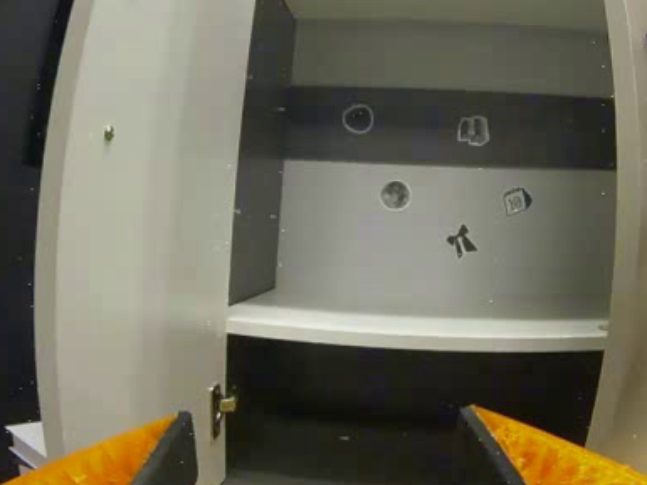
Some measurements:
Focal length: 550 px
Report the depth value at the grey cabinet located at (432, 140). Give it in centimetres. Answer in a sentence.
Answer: The depth at the grey cabinet located at (432, 140) is 68.2 centimetres.
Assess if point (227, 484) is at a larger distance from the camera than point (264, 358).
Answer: no
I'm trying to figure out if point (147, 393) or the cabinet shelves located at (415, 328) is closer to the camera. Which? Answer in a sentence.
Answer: Comparing point (147, 393) with the cabinet shelves located at (415, 328), the nearer to the camera is point (147, 393).
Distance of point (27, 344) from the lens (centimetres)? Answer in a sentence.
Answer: From the viewpoint of this photo, point (27, 344) is 90.9 centimetres away.
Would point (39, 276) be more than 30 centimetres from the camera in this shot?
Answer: no
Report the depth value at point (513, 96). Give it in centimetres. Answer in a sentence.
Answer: The range from the camera to point (513, 96) is 66.4 centimetres.
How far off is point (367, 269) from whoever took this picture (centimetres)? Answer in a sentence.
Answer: The camera is separated from point (367, 269) by 70.7 centimetres.
